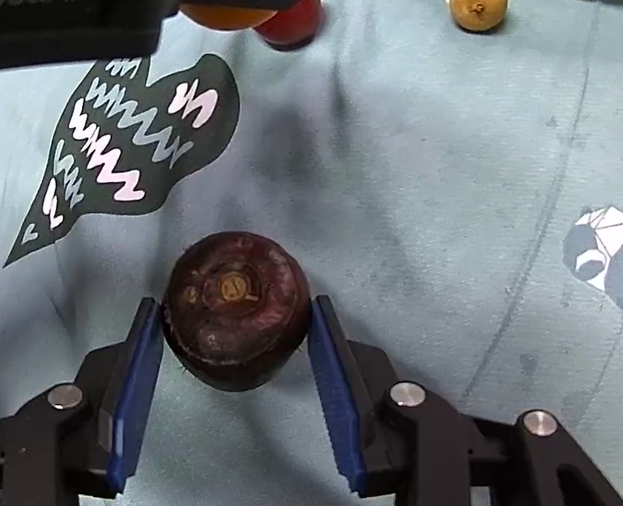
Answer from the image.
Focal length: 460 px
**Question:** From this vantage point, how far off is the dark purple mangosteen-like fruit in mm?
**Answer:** The camera is 111 mm from the dark purple mangosteen-like fruit.

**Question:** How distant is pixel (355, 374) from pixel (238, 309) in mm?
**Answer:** They're about 36 mm apart.

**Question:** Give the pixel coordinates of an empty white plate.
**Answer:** I can't answer that: there isn't an empty white plate in the photo.

